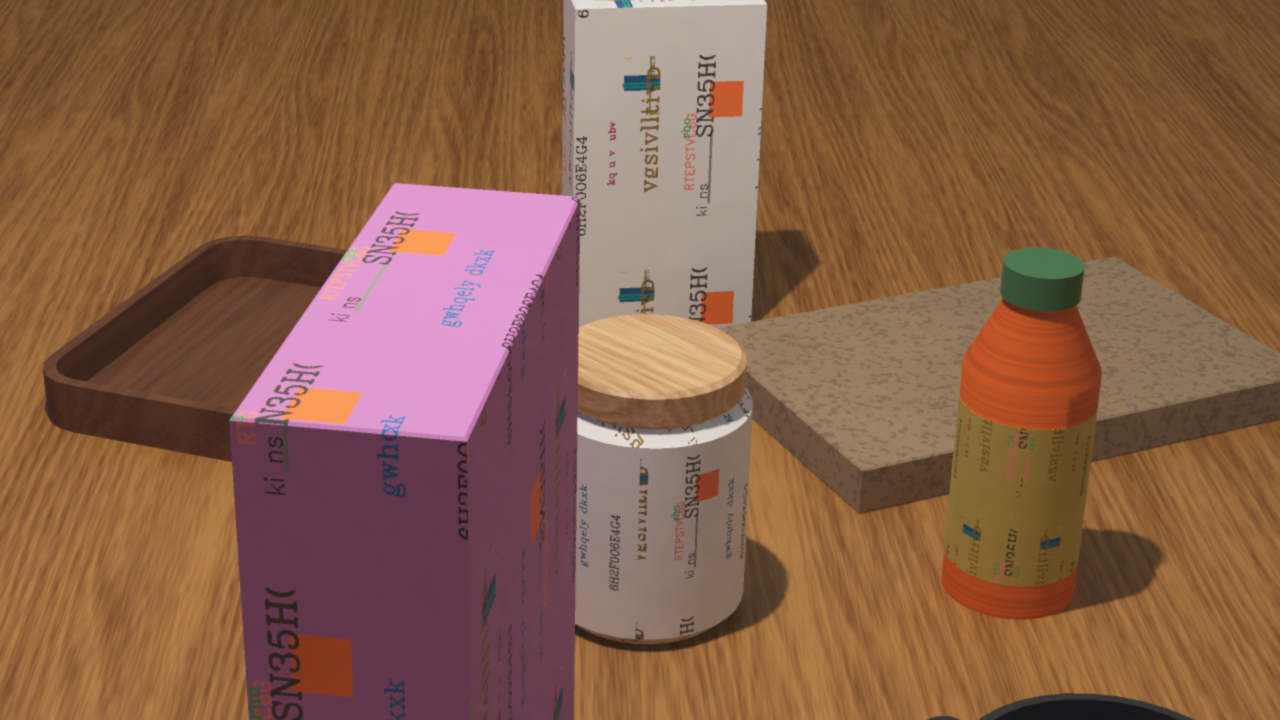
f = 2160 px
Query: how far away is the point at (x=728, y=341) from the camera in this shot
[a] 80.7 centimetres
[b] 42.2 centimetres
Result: [a] 80.7 centimetres
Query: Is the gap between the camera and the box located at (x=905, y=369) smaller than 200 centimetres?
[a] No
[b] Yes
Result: [b] Yes
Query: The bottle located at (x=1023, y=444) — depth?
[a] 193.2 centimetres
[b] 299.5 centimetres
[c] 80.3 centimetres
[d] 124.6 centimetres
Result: [c] 80.3 centimetres
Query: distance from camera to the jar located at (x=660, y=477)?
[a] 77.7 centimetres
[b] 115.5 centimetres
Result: [a] 77.7 centimetres
